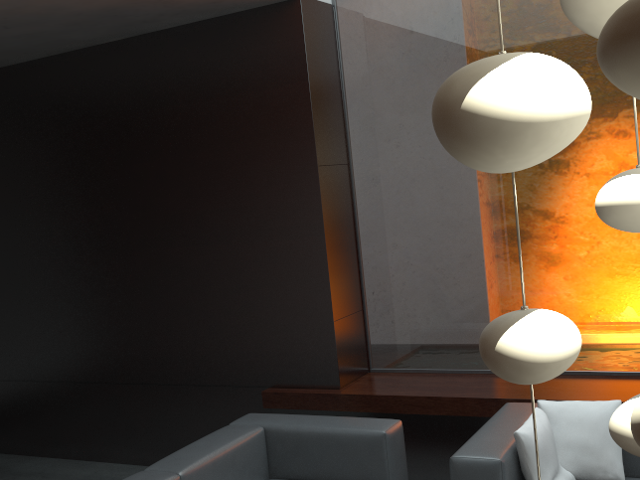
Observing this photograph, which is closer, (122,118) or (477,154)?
(477,154)

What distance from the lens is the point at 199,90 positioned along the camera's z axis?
5.70m

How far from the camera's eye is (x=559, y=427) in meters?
4.15

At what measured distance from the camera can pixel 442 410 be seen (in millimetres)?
5075

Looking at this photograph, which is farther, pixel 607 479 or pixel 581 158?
pixel 581 158

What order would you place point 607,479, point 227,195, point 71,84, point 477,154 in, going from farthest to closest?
point 71,84 > point 227,195 > point 607,479 > point 477,154

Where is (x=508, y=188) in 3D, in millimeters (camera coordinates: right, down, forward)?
(1119, -307, 5364)

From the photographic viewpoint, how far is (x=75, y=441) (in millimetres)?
6526

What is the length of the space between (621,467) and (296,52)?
294cm

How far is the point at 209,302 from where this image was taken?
230 inches

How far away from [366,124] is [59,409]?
125 inches

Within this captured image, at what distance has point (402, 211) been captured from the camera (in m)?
5.68

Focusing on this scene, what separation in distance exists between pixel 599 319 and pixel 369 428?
1694mm

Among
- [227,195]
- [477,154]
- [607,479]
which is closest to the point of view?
[477,154]

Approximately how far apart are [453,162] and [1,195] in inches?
135

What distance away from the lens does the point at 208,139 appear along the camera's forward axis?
18.7ft

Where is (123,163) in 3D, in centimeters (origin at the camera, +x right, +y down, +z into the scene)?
(-136, -53, 604)

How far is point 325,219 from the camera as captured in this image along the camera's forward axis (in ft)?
17.8

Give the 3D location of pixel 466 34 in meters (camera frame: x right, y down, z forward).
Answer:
(0.87, -1.23, 5.39)

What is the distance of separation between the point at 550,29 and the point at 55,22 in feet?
9.47

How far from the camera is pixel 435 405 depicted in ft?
16.7

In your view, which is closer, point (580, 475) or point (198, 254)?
point (580, 475)

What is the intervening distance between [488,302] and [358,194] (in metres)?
1.08
